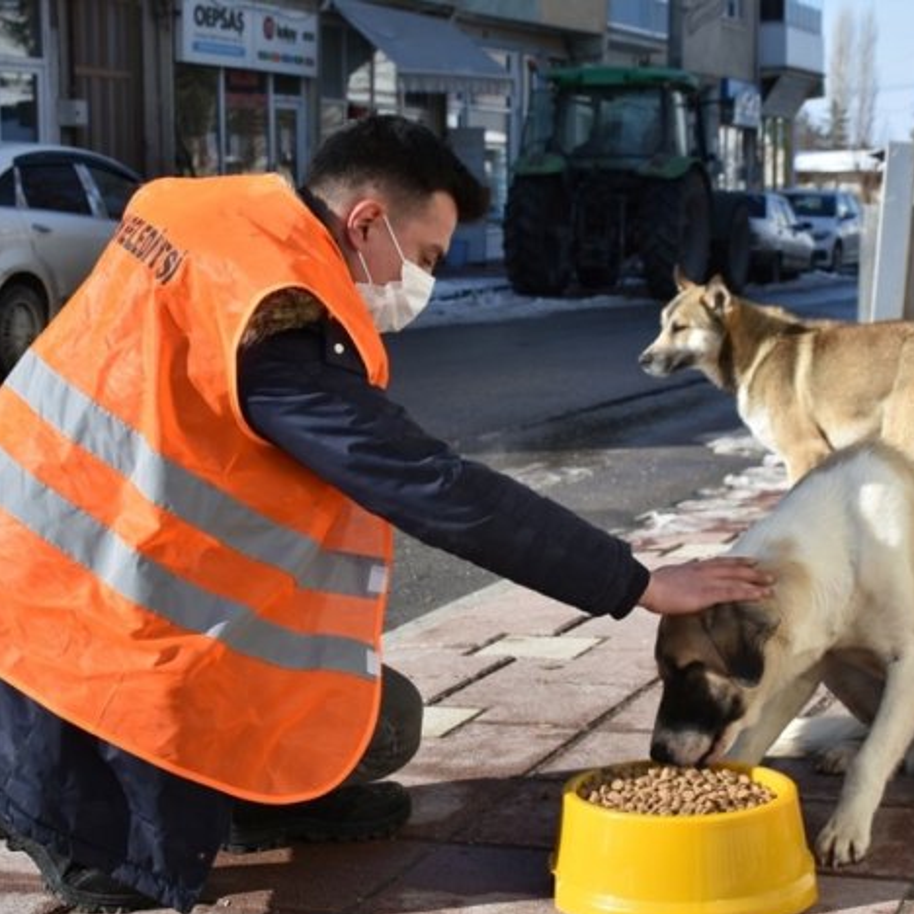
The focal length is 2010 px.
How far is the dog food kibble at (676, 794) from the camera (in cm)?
385.4
